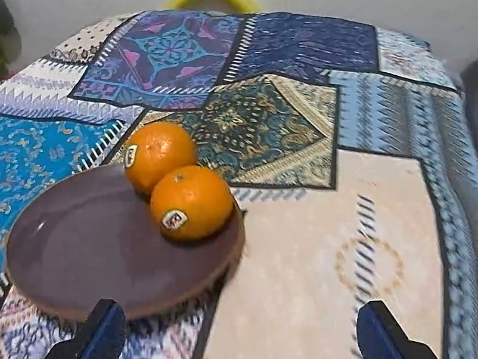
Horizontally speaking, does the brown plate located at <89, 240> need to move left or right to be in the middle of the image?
Right
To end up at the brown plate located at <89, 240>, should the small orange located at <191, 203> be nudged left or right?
Left
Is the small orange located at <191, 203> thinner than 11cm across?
Yep
